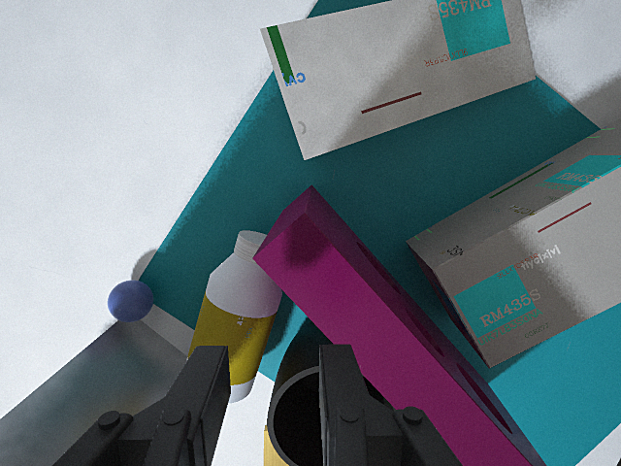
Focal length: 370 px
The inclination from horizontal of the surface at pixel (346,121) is 24 degrees.
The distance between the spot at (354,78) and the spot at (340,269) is 111 millimetres.
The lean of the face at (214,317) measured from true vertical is 63 degrees.
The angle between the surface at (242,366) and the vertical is 55 degrees.
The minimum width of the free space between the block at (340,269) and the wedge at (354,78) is 19 millimetres.
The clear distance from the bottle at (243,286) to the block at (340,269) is 12 millimetres.
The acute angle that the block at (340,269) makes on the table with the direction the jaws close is 48 degrees.
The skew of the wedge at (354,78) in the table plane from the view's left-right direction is 19 degrees.
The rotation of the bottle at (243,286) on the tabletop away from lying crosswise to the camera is 72 degrees.
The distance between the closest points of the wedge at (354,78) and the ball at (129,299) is 151 millimetres.
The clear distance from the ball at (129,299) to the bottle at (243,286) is 38 millimetres.
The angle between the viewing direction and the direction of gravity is 13 degrees.
